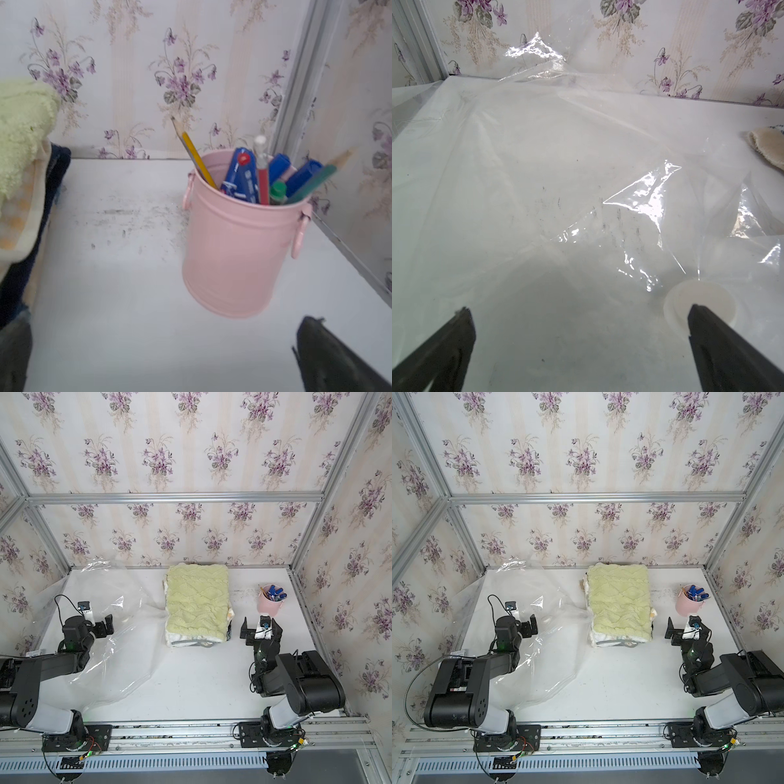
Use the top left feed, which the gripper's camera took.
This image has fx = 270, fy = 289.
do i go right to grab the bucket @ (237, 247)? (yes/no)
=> yes
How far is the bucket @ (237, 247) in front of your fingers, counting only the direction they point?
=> 9.9 cm
